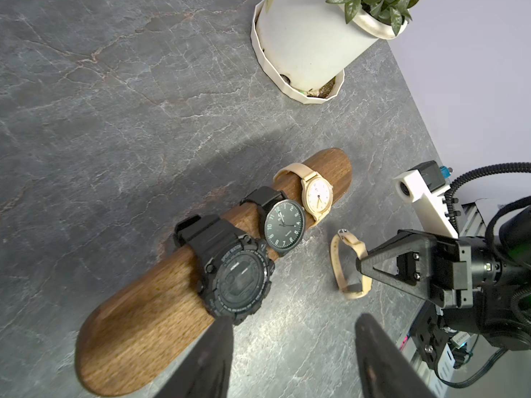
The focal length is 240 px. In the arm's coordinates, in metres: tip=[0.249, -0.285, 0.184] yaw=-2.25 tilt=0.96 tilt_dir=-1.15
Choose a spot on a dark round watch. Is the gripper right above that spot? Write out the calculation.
Dark round watch: at (283, 224)
Spot straight below the gripper: (192, 304)
Gap right in the picture ~ 0.043 m
Gap up in the picture ~ 0.059 m
Picture right, in the arm's axes = (cos(yaw), sin(yaw)) = (cos(-2.25), sin(-2.25)) = (-0.628, -0.778)
Picture up, in the arm's axes = (-sin(yaw), cos(yaw)) = (0.778, -0.628)
Move = gap right * picture right + gap up * picture up = 0.043 * (-0.628, -0.778) + 0.059 * (0.778, -0.628) = (0.019, -0.071) m
Goal = tip + move = (0.249, -0.285) + (0.019, -0.071) = (0.268, -0.356) m
Distance to move = sqrt(0.019**2 + (-0.071)**2) = 0.073 m
Lined up (within 0.02 m)? 0.073 >= 0.02, so no
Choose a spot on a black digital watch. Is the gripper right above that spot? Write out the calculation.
Black digital watch: at (237, 274)
Spot straight below the gripper: (192, 304)
Gap right in the picture ~ 0.004 m
Gap up in the picture ~ 0.022 m
Picture right, in the arm's axes = (cos(yaw), sin(yaw)) = (cos(-2.25), sin(-2.25)) = (-0.628, -0.778)
Picture up, in the arm's axes = (-sin(yaw), cos(yaw)) = (0.778, -0.628)
Move = gap right * picture right + gap up * picture up = 0.004 * (-0.628, -0.778) + 0.022 * (0.778, -0.628) = (0.015, -0.017) m
Goal = tip + move = (0.249, -0.285) + (0.015, -0.017) = (0.264, -0.302) m
Distance to move = sqrt(0.015**2 + (-0.017)**2) = 0.023 m
Lined up (within 0.02 m)? 0.023 >= 0.02, so no
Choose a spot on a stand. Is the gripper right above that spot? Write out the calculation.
Stand: at (150, 315)
Spot straight below the gripper: (192, 304)
Gap right in the picture ~ -0.041 m
Gap up in the picture ~ 0.000 m
Picture right, in the arm's axes = (cos(yaw), sin(yaw)) = (cos(-2.25), sin(-2.25)) = (-0.628, -0.778)
Picture up, in the arm's axes = (-sin(yaw), cos(yaw)) = (0.778, -0.628)
Move = gap right * picture right + gap up * picture up = -0.041 * (-0.628, -0.778) + 0.000 * (0.778, -0.628) = (0.026, 0.032) m
Goal = tip + move = (0.249, -0.285) + (0.026, 0.032) = (0.275, -0.253) m
Distance to move = sqrt(0.026**2 + 0.032**2) = 0.041 m
Lined up (within 0.02 m)? 0.041 >= 0.02, so no
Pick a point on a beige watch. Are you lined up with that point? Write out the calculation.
Beige watch: at (316, 197)
Spot straight below the gripper: (192, 304)
Gap right in the picture ~ 0.075 m
Gap up in the picture ~ 0.085 m
Picture right, in the arm's axes = (cos(yaw), sin(yaw)) = (cos(-2.25), sin(-2.25)) = (-0.628, -0.778)
Picture up, in the arm's axes = (-sin(yaw), cos(yaw)) = (0.778, -0.628)
Move = gap right * picture right + gap up * picture up = 0.075 * (-0.628, -0.778) + 0.085 * (0.778, -0.628) = (0.019, -0.112) m
Goal = tip + move = (0.249, -0.285) + (0.019, -0.112) = (0.268, -0.397) m
Distance to move = sqrt(0.019**2 + (-0.112)**2) = 0.114 m
Lined up (within 0.02 m)? 0.114 >= 0.02, so no
